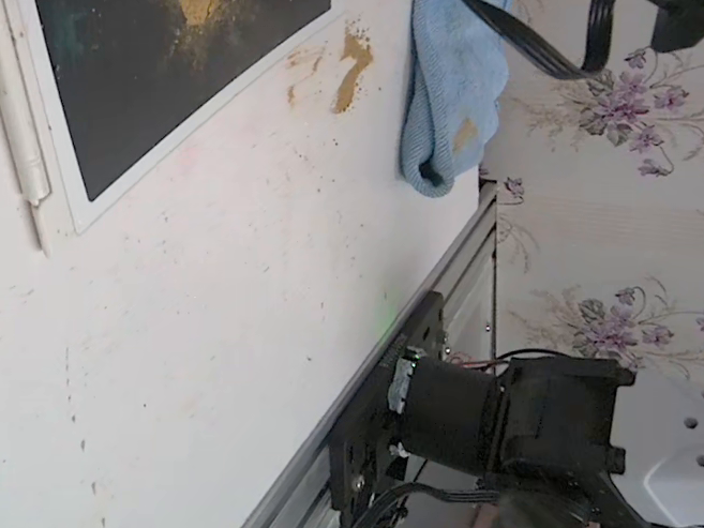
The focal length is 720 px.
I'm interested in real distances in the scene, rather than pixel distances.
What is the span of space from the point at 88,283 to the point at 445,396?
0.33m

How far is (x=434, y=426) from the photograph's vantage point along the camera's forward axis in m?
0.53

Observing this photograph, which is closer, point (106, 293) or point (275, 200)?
point (106, 293)

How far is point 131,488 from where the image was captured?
28.4cm

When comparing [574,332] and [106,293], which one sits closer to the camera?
[106,293]

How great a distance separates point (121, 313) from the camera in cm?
25.9

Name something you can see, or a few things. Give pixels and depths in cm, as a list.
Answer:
- crumpled blue cloth (452, 64): 53.0 cm

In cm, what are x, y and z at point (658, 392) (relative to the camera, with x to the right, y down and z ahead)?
(16.0, 6.1, 48.8)

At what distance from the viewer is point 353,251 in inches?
18.54

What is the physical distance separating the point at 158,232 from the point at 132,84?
0.188ft

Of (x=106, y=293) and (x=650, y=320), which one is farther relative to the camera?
(x=650, y=320)

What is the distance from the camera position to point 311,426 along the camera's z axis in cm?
44.5

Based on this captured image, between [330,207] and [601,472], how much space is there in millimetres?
196

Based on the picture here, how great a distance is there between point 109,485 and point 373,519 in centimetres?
28.7

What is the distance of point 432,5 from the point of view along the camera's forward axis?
0.51 m

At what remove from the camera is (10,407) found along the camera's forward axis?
214mm

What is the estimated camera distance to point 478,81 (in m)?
0.56

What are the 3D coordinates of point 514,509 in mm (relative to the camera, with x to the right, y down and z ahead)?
(18, 28, 106)
